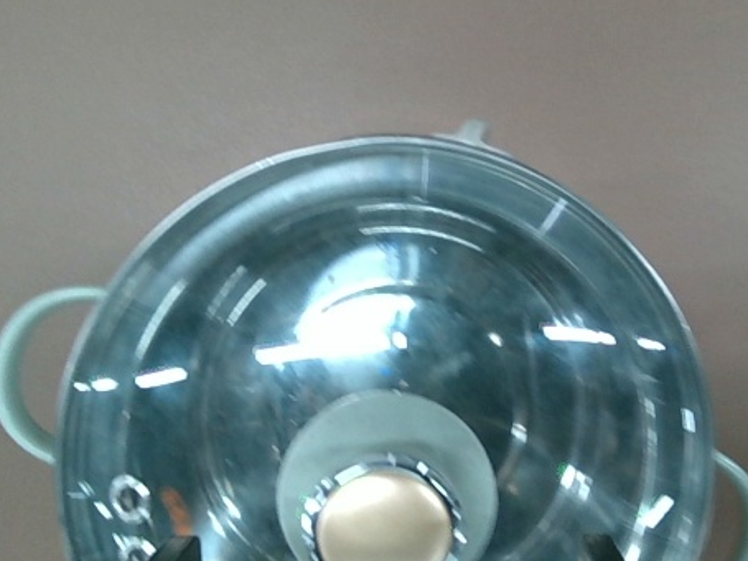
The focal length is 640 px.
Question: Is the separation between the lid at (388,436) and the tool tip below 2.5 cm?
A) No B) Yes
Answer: A)

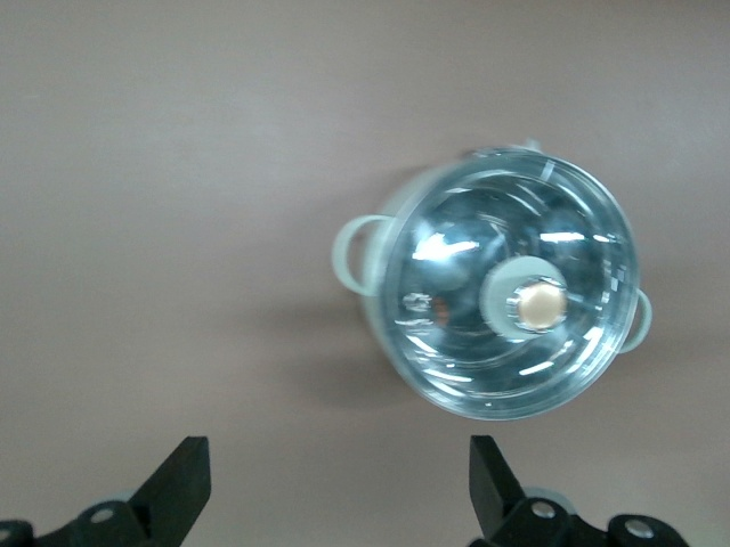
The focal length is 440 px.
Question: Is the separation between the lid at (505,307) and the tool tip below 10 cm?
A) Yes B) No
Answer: B)

